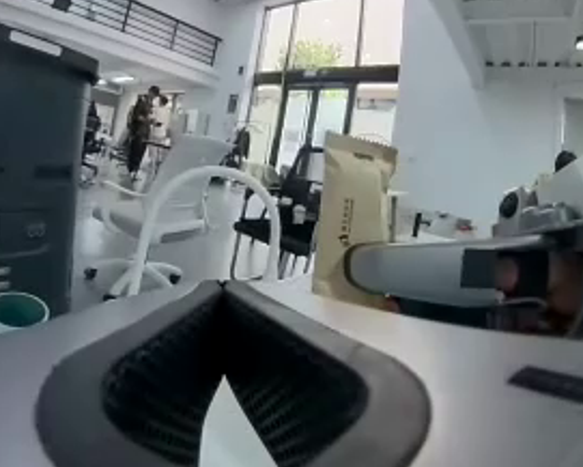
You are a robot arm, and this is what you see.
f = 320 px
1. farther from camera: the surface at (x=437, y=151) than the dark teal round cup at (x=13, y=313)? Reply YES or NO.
YES
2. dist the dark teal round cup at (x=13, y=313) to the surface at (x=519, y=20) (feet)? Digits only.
11.6
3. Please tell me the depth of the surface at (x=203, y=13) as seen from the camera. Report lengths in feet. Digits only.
18.3
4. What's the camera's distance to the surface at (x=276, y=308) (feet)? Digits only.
0.3
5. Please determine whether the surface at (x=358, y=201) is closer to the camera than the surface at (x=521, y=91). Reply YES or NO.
YES
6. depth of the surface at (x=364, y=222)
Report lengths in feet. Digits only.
0.6
